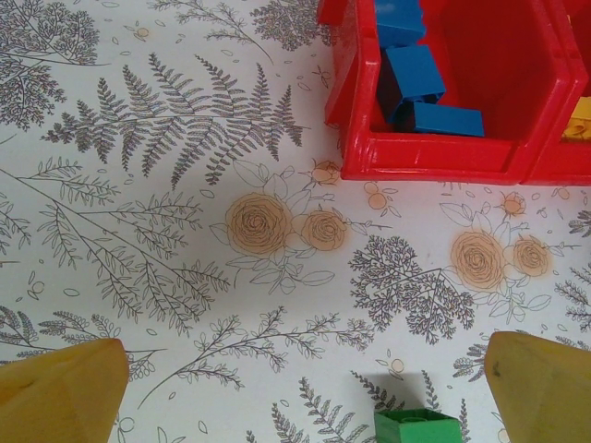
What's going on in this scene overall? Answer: Two yellowish gripper fingers reach in from the lower left and right edges, above a pale surface printed with ferns, leafy sprigs and peach-colored flowers. A green block sits on the surface near the bottom edge. At the upper right, red plastic bins hold blocks, with blue ones in one bin and something yellow in the next.
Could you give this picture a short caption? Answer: A gripper hovers over a botanical-print surface with colored blocks and red bins.
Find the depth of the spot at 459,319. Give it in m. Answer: roughly 0.224 meters
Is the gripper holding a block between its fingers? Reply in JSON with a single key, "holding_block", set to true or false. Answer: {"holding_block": false}
